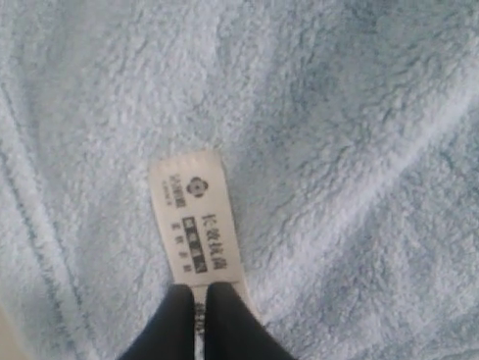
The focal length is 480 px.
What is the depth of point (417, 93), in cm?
11.3
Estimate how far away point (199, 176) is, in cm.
12.9
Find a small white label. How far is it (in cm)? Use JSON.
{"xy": [187, 183], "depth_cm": 13.0}
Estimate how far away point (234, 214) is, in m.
0.131
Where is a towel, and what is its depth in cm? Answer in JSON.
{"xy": [358, 117], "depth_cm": 11.6}
